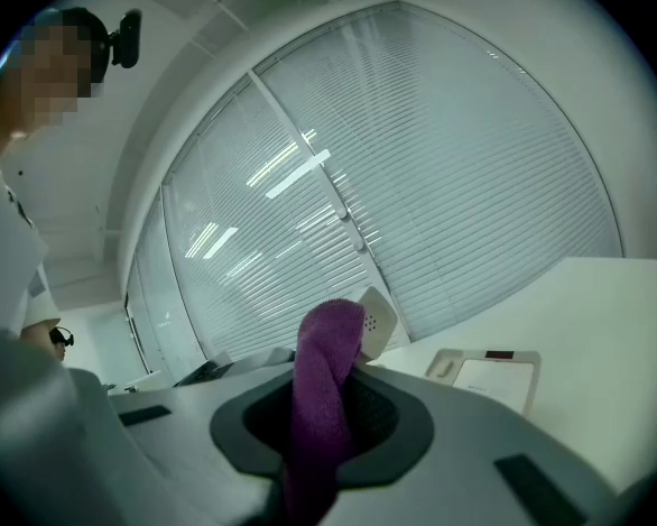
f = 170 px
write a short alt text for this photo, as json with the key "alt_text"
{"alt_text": "wide-angle view from a gripper with a fuzzy purple cloth, in a white room with large windows covered by blinds"}
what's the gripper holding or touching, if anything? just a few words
a purple cloth
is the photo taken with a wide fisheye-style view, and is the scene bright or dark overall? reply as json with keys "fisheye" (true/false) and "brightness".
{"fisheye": true, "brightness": "bright"}
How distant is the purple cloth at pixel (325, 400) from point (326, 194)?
About 546 mm apart.
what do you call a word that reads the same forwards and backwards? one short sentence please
a word that reads the same both ways is called a palindrome.
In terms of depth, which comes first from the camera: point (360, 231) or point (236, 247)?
It's point (360, 231).
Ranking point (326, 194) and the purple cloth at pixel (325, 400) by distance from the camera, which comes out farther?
Point (326, 194) is more distant.
